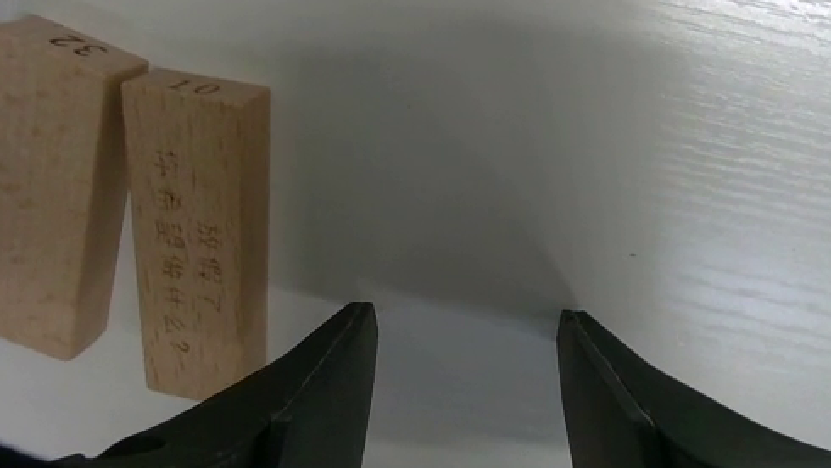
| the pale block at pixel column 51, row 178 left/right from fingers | left by 8.4 centimeters |
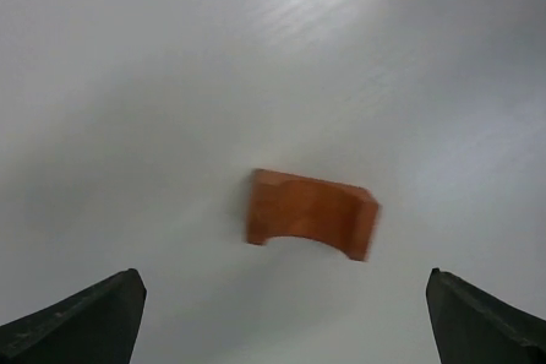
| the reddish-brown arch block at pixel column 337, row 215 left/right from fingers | right by 2.4 centimeters |
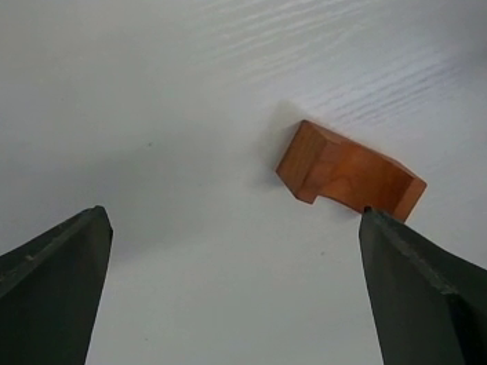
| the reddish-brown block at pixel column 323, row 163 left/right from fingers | right by 3.6 centimeters |
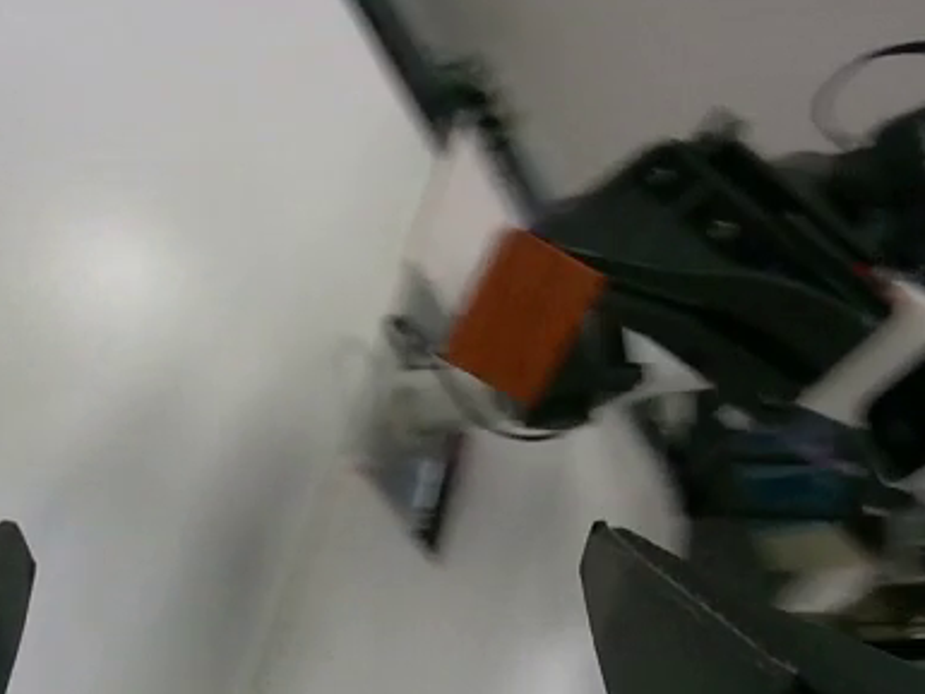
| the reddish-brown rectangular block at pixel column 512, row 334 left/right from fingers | right by 5.5 centimeters |
